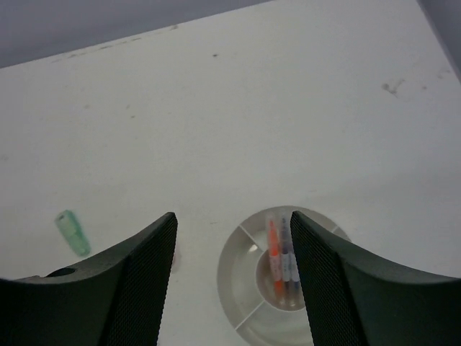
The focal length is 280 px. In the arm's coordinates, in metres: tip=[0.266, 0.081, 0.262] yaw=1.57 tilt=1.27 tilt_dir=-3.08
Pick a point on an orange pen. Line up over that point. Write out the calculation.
Orange pen: pixel (273, 252)
Spot straight below the gripper: (263, 248)
Gap right in the image ≈ 0.010 m
Gap up in the image ≈ -0.004 m
Image right, in the arm's axes = (cos(yaw), sin(yaw)) = (cos(1.57), sin(1.57)) = (0.001, 1.000)
Image up, in the arm's axes = (-sin(yaw), cos(yaw)) = (-1.000, 0.001)
Move = gap right × image right + gap up × image up = 0.010 × (0.001, 1.000) + (-0.004) × (-1.000, 0.001) = (0.004, 0.010) m
Target = tip + move = (0.266, 0.081) + (0.004, 0.010) = (0.270, 0.091) m
Length of the move = √(0.004² + 0.010²) = 0.011 m
Lined up before the move (within 0.02 m)? 0.011 < 0.02, so yes
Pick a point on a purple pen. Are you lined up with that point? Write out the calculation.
Purple pen: pixel (287, 254)
Spot straight below the gripper: (263, 248)
Gap right in the image ≈ 0.023 m
Gap up in the image ≈ -0.006 m
Image right, in the arm's axes = (cos(yaw), sin(yaw)) = (cos(1.57), sin(1.57)) = (0.001, 1.000)
Image up, in the arm's axes = (-sin(yaw), cos(yaw)) = (-1.000, 0.001)
Move = gap right × image right + gap up × image up = 0.023 × (0.001, 1.000) + (-0.006) × (-1.000, 0.001) = (0.006, 0.023) m
Target = tip + move = (0.266, 0.081) + (0.006, 0.023) = (0.272, 0.104) m
Length of the move = √(0.006² + 0.023²) = 0.024 m
Lined up (within 0.02 m)? 0.024 ≥ 0.02, so no
